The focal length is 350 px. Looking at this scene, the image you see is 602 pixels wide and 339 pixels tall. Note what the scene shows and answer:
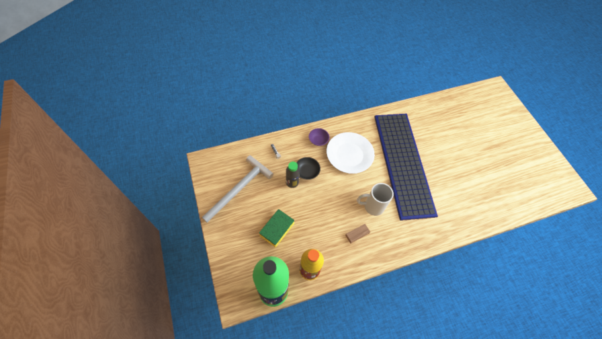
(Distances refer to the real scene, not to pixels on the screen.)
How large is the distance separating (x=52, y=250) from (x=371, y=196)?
853mm

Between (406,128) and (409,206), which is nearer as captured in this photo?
(409,206)

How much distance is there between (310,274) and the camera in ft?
3.311

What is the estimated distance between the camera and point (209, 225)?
114.9 cm

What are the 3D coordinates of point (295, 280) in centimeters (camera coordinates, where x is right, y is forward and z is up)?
(-1.8, 107.7, -33.9)

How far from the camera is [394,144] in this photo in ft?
4.312

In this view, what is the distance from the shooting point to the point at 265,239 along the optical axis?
1121mm

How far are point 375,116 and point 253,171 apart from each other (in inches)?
20.72

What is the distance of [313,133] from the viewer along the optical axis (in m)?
1.324

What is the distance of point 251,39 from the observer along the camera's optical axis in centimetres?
246.7

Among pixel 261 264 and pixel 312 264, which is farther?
pixel 312 264

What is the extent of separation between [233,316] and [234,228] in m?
0.267

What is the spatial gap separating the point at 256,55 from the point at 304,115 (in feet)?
1.952

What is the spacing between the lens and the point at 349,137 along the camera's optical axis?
1322 millimetres

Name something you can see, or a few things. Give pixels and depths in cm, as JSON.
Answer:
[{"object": "block", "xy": [357, 233], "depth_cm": 113.9}, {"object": "bottle", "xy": [271, 280], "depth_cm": 81.0}, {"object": "bowl", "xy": [319, 136], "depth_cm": 132.9}]

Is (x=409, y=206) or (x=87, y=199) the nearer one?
(x=87, y=199)

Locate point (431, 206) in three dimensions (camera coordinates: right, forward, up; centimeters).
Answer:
(44.4, 119.5, -12.7)

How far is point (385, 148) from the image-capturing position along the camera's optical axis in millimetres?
1302
